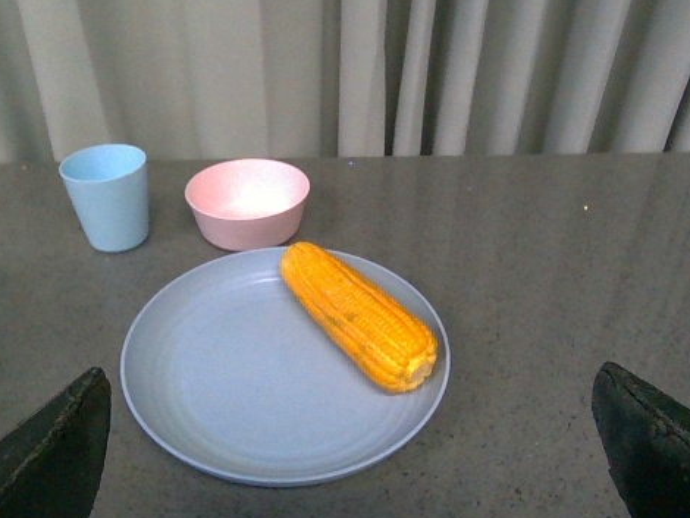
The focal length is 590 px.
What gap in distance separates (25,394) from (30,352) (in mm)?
44

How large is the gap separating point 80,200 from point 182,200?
139 millimetres

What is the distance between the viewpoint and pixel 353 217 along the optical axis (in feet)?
1.99

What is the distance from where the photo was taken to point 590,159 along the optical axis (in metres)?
0.75

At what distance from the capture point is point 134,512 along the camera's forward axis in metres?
0.33

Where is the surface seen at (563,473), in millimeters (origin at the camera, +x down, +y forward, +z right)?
(129, 363, 131)

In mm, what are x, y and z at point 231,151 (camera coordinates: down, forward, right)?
(-133, 716, -142)

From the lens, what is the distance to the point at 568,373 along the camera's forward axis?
43.3 centimetres

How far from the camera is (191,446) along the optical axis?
35.2 cm

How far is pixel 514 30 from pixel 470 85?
0.248 ft

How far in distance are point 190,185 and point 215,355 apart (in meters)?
0.21

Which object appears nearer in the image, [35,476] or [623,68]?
[35,476]

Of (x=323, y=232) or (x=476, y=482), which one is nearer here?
(x=476, y=482)

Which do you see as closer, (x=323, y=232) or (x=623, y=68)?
(x=323, y=232)

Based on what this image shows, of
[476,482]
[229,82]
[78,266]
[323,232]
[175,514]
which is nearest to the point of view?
[175,514]

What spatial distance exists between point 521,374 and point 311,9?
0.46m

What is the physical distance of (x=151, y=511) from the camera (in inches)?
12.80

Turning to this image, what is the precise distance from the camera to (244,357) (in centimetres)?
42.3

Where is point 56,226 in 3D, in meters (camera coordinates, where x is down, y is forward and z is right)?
(-0.033, 0.575, -0.295)

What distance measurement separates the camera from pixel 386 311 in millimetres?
404

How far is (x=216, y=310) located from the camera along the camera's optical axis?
0.46m

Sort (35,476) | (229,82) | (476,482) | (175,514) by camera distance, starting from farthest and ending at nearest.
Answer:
(229,82)
(476,482)
(175,514)
(35,476)

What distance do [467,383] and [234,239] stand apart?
24.4 cm
